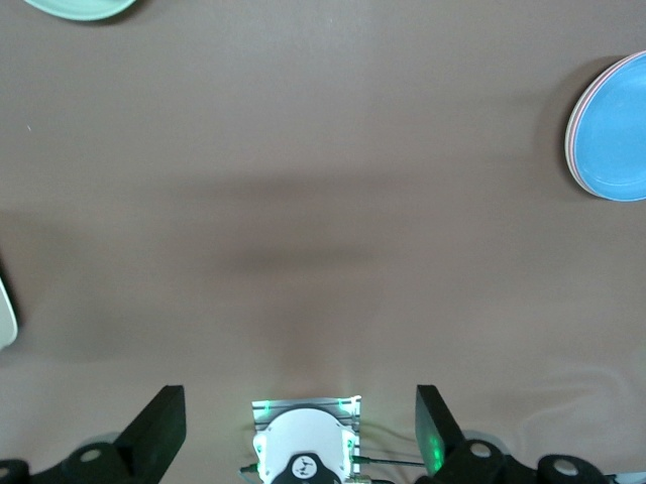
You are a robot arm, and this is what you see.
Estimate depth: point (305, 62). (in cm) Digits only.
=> 48.8
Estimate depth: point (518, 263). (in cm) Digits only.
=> 62.2
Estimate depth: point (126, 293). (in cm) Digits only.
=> 59.2
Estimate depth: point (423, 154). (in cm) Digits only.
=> 54.4
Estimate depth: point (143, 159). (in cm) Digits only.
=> 51.9
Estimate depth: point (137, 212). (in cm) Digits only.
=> 54.5
